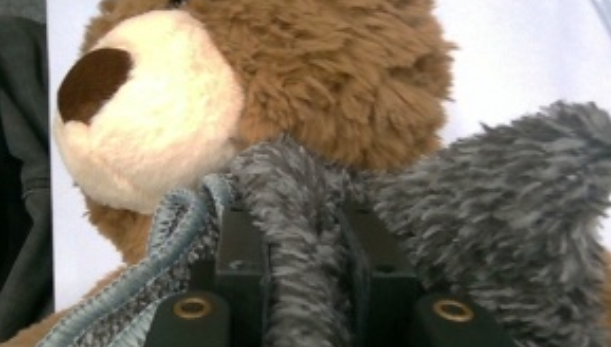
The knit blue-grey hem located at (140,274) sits 9.5 cm from the camera.
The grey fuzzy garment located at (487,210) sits 9.7 cm from the camera.
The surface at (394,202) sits 11.4 cm from the camera.
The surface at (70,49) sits 23.9 cm from the camera.
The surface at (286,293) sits 8.1 cm from the camera.
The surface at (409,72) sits 14.7 cm from the camera.
